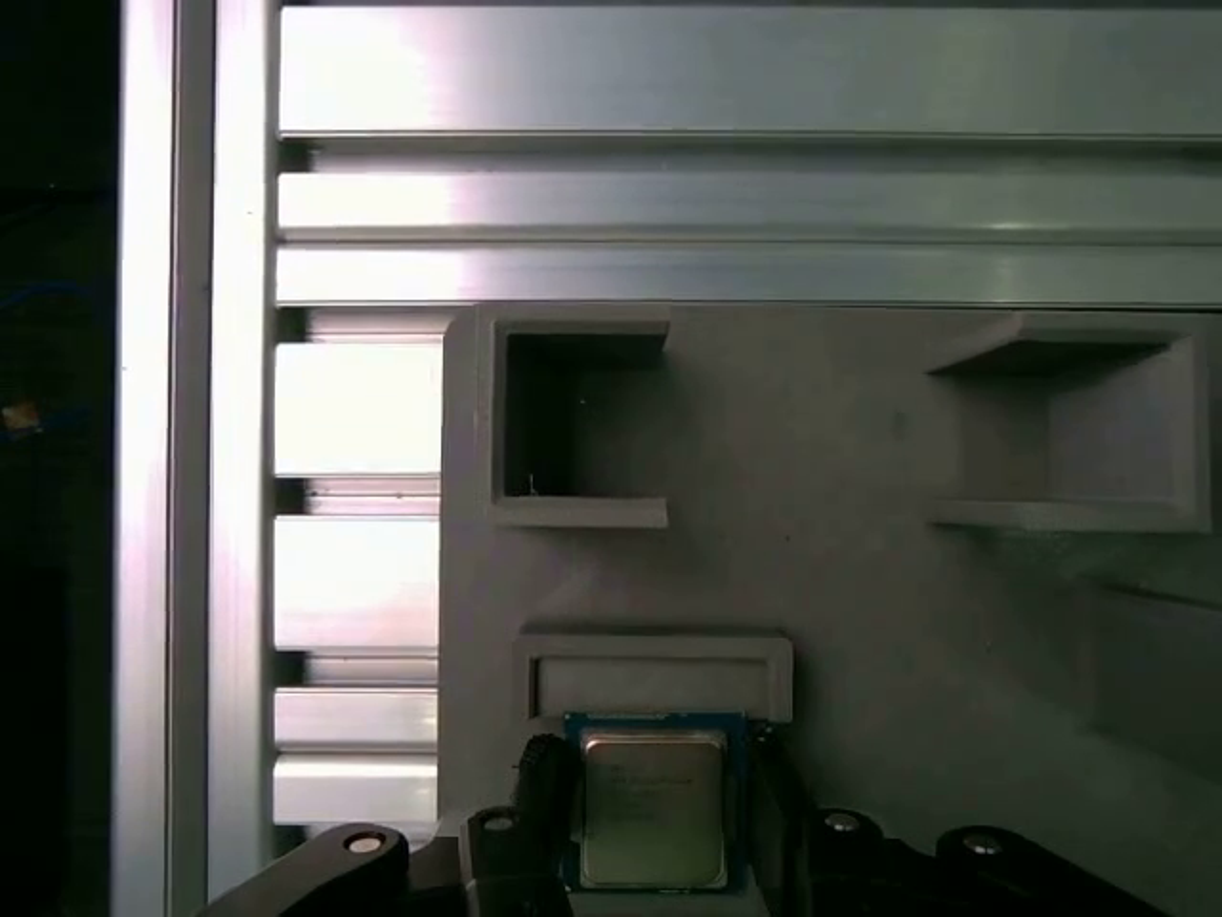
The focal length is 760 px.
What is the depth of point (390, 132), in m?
0.176
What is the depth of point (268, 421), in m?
0.176
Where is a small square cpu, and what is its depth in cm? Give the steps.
Pixel: (663, 774)
Endpoints: (581, 803), (741, 803)
Size in pixels = 741 - 581 = 160 px
Real size: about 3.1 cm
Depth = focal length * real size / size in pixels = 760 * 3.1 / 160 = 14.7 cm
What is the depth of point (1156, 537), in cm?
16.8
